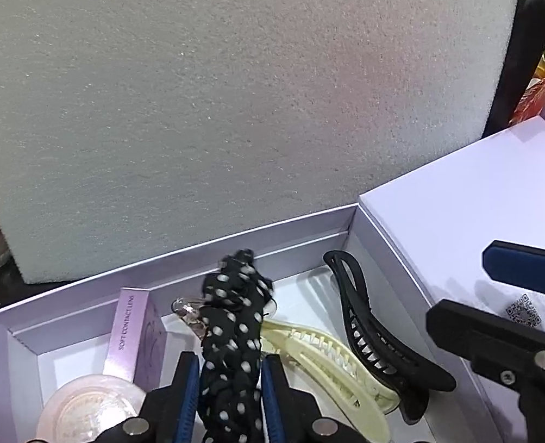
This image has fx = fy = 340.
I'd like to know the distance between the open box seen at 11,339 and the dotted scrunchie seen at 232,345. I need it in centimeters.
approx. 13.2 cm

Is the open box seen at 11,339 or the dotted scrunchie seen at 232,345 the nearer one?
the dotted scrunchie

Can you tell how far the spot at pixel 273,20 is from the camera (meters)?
approx. 0.137 m

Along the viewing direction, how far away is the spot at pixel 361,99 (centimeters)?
approx. 17.2 cm

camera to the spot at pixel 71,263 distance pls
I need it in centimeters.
approx. 19.3 cm

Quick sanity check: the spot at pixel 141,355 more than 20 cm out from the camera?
no

